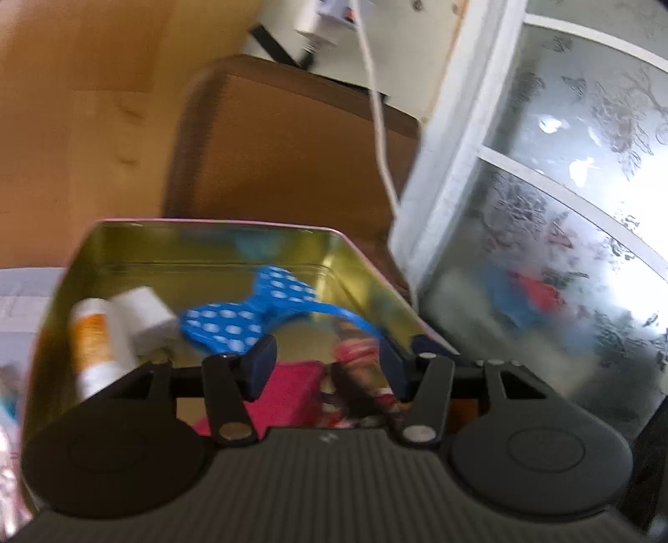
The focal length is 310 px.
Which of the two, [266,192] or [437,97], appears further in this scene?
[437,97]

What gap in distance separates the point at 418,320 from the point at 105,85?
0.380 m

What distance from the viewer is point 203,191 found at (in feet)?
1.071

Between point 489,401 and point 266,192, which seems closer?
point 489,401

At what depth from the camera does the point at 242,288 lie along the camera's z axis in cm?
34.3

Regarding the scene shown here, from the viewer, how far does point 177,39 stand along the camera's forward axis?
21.4cm

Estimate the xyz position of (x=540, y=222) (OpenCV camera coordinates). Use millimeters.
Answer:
(308, -67, 363)

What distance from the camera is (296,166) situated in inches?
14.25

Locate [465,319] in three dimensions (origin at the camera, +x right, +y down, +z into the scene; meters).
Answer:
(0.240, 0.086, 0.492)

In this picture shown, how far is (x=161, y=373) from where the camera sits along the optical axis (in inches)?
3.14

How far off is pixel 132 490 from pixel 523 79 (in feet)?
1.871

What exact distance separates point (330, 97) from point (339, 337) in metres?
0.276

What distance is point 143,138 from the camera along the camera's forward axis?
10.46 inches

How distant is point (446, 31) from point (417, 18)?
2.65 inches

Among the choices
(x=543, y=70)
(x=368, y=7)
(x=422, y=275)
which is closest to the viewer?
(x=368, y=7)

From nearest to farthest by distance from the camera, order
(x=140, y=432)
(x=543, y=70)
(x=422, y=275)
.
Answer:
(x=140, y=432)
(x=543, y=70)
(x=422, y=275)

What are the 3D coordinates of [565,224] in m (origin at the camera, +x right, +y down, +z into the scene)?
(0.330, -0.062, 0.330)

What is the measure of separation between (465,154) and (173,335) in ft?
1.572

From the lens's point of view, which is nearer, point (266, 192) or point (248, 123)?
point (248, 123)

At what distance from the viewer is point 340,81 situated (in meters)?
0.340

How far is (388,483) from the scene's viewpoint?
0.046 m

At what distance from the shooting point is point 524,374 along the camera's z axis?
0.078 meters

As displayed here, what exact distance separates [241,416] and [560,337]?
460 millimetres
